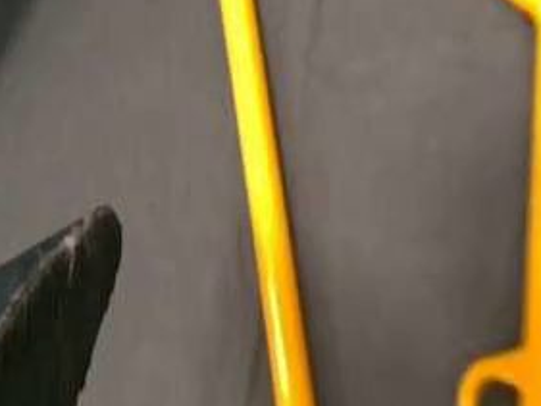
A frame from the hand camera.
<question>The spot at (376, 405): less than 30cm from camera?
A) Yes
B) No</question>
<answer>A</answer>
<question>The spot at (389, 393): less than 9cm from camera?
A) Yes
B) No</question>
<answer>B</answer>
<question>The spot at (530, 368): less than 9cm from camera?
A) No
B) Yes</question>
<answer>A</answer>
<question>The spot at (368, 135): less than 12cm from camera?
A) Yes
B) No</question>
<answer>B</answer>
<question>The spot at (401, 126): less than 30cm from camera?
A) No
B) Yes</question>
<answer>B</answer>
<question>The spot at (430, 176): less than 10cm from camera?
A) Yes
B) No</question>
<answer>B</answer>
